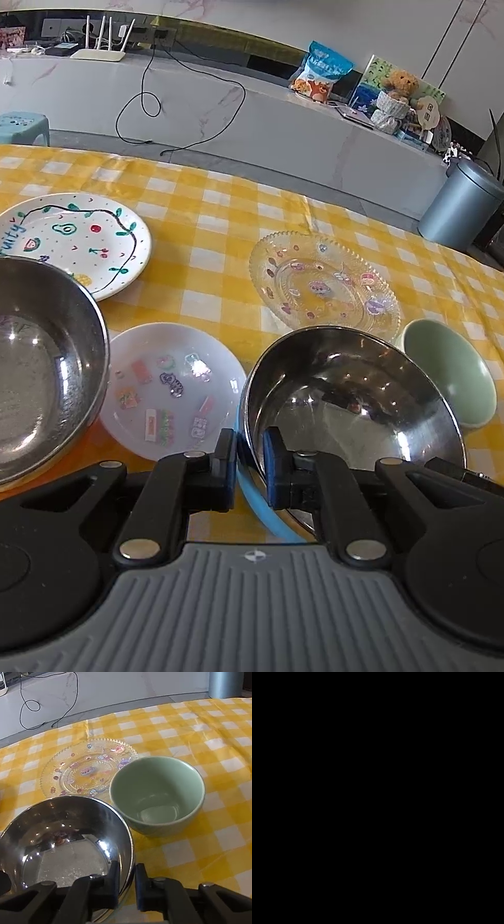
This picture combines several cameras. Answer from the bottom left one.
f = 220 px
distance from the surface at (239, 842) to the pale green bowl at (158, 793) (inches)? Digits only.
4.4
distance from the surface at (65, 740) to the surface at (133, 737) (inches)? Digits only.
5.2
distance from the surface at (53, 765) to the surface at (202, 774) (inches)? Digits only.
9.3
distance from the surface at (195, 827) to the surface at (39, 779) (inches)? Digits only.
9.8
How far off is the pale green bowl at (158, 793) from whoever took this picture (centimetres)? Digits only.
26.3
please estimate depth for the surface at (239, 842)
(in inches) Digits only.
8.7
